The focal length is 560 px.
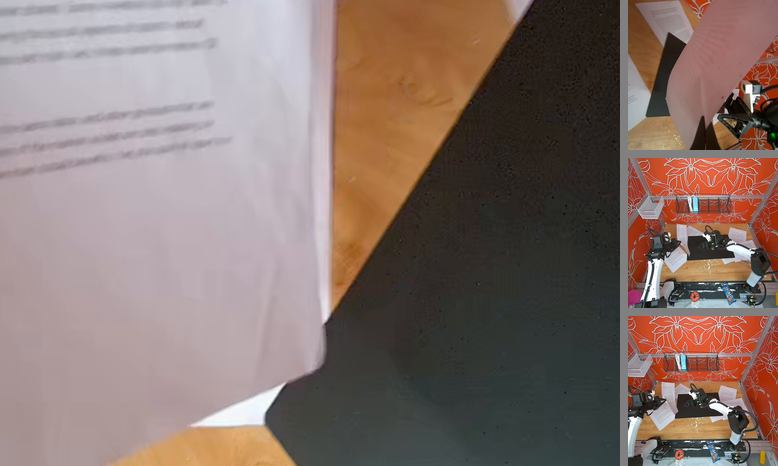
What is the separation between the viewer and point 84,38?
0.153m

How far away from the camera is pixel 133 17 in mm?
159

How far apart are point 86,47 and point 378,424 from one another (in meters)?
0.199

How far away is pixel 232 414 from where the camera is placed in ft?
1.073

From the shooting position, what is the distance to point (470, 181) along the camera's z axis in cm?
28.5

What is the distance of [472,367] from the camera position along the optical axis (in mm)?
251

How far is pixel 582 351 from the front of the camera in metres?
0.226

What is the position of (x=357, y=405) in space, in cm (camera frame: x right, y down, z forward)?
(2.3, 8.3, 27.9)

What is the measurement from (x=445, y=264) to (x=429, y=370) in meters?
0.049

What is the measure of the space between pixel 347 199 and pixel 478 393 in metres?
0.132

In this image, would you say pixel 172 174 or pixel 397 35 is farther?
pixel 397 35

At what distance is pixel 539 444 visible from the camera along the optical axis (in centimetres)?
22.3

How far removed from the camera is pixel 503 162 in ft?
0.910

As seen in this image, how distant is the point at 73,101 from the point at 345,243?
191 mm

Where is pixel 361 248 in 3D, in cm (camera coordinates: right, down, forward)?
(2.8, 1.0, 31.1)

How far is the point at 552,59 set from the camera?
0.280 metres

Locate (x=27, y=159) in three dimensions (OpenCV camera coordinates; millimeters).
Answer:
(-76, -18, 149)

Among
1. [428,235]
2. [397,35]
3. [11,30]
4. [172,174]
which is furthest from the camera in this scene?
[397,35]

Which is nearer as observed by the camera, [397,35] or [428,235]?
[428,235]

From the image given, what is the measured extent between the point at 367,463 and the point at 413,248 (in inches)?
4.09

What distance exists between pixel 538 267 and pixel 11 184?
0.208m

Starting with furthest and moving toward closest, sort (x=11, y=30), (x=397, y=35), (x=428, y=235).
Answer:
(x=397, y=35) > (x=428, y=235) > (x=11, y=30)
